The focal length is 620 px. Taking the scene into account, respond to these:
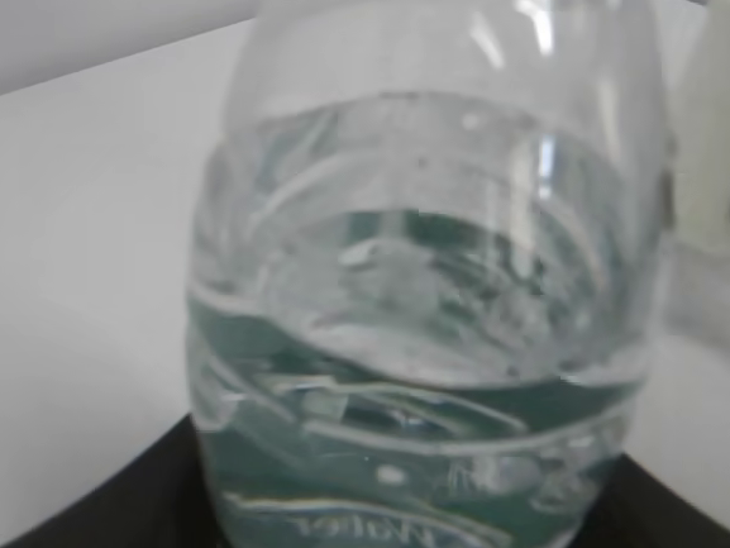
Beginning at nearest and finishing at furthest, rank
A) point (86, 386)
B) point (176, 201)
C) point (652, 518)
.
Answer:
point (652, 518) < point (86, 386) < point (176, 201)

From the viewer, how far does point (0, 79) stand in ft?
1.159

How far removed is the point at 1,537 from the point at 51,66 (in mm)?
285

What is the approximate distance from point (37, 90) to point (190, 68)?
0.084 meters

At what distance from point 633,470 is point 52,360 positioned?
203 millimetres

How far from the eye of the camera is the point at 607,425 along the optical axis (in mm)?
239

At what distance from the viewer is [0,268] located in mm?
249

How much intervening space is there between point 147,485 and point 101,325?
17.1 cm

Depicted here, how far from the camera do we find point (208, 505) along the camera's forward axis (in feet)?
0.321

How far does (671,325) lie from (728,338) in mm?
27

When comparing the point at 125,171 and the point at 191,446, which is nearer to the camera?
the point at 191,446

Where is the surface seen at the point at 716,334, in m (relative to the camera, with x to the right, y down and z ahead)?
(0.156, 0.027, 0.275)

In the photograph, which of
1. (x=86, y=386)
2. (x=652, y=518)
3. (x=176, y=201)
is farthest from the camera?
(x=176, y=201)

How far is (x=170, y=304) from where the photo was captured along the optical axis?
0.827 ft

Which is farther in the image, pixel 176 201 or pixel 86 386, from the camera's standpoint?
pixel 176 201

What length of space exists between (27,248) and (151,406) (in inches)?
3.66

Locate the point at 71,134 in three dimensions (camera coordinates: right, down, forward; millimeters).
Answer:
(-146, -69, 313)

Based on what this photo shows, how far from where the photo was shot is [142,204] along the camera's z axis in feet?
0.947

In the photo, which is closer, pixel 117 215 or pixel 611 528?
pixel 611 528

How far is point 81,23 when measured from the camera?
0.380 meters

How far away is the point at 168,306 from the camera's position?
0.251 meters

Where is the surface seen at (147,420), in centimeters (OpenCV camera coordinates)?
(-7.4, 5.0, 21.7)

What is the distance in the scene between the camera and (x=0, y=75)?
35.3 cm
